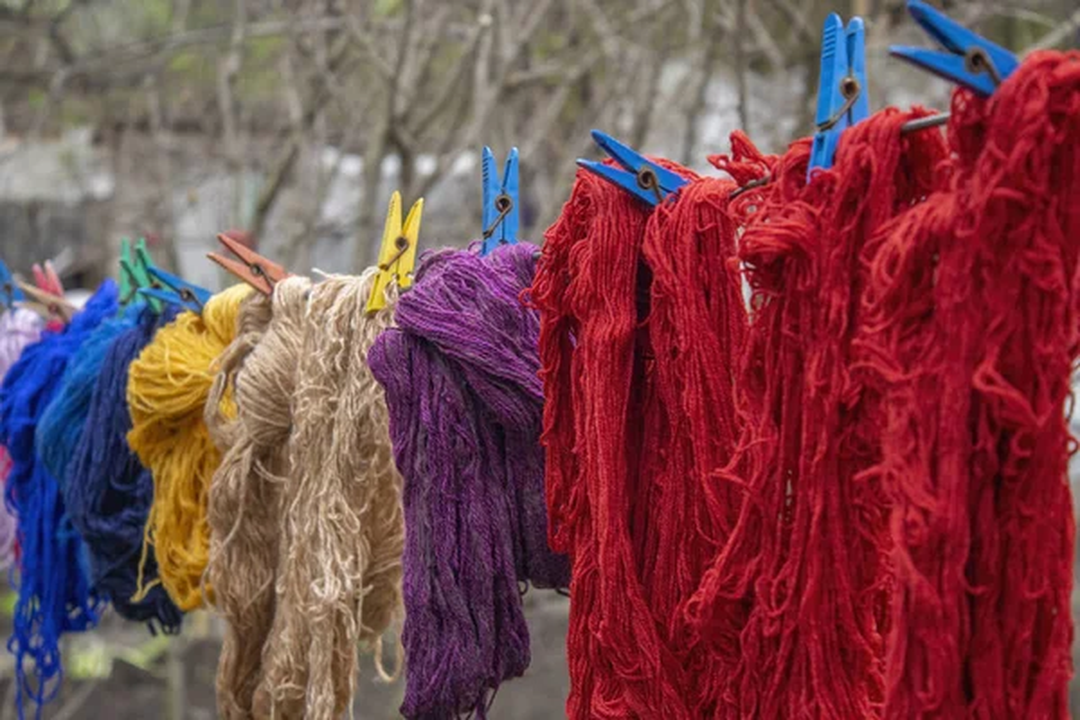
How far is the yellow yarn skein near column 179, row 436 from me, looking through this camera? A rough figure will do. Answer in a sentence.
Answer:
Its depth is about 5 ft.
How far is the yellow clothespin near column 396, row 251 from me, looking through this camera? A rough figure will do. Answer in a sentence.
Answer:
Its depth is about 4 ft.
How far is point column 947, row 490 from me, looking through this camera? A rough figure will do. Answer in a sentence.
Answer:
Its depth is about 3 ft.
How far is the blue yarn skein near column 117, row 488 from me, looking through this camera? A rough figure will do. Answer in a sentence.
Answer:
Its depth is about 5 ft.
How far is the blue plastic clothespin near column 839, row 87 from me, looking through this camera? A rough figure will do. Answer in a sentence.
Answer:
Its depth is about 3 ft.
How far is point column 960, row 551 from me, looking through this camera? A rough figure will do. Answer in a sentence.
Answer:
Its depth is about 3 ft.
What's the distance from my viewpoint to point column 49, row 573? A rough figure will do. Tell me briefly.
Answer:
Roughly 5 ft from the viewpoint.
